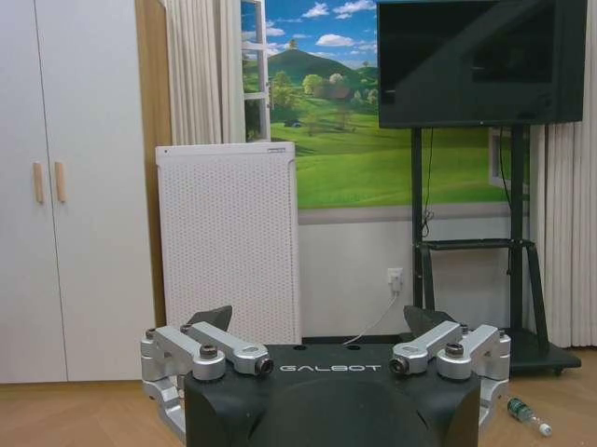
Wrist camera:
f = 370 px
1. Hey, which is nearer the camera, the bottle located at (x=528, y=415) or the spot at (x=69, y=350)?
The bottle located at (x=528, y=415) sits closer.
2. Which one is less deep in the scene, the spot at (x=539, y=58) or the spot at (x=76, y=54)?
The spot at (x=76, y=54) is closest.
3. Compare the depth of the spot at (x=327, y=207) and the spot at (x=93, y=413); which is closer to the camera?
I'd say the spot at (x=93, y=413).
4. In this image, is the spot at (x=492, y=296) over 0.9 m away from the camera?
Yes.
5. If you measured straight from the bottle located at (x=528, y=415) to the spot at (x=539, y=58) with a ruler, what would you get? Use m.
Estimated: 1.54 m.
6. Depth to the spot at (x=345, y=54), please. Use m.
Around 1.93 m.
